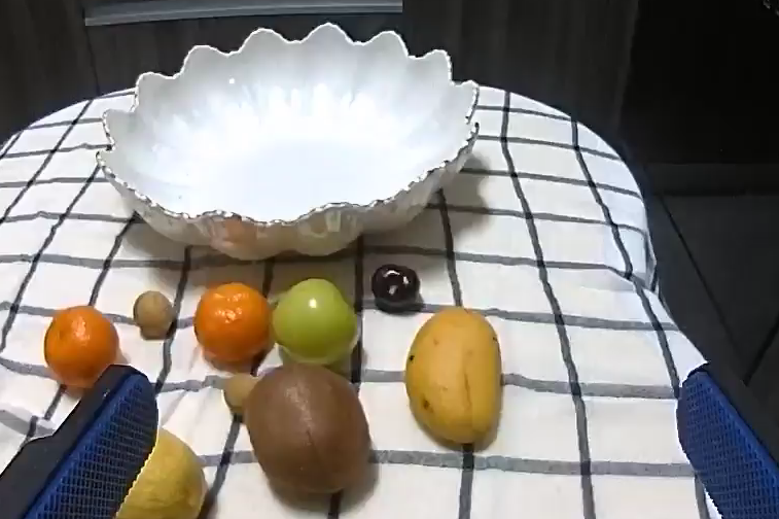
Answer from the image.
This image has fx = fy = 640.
### If the mango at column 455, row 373 tows the lemon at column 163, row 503 behind it, which way is the pair heading in the image, left or right?
right

### Suppose a robot must pull the lemon, not push it, so it ends up further off-centre in the image. Which side of the lemon should the gripper hold, right or left?
left

